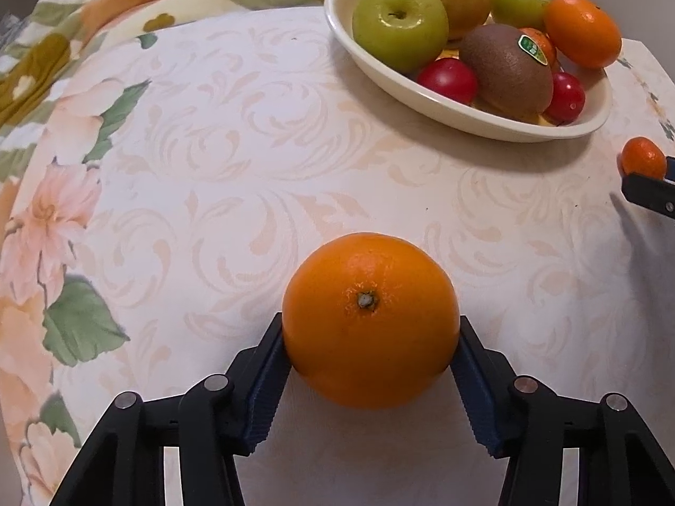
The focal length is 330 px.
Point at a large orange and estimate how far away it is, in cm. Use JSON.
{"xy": [370, 309], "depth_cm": 8.5}
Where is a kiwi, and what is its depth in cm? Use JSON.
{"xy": [514, 81], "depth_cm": 14.3}
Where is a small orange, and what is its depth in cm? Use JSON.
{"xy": [579, 28], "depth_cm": 14.2}
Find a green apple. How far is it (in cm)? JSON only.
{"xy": [399, 21], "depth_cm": 13.3}
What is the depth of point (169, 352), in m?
0.115
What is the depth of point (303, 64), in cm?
18.0
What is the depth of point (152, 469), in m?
0.049
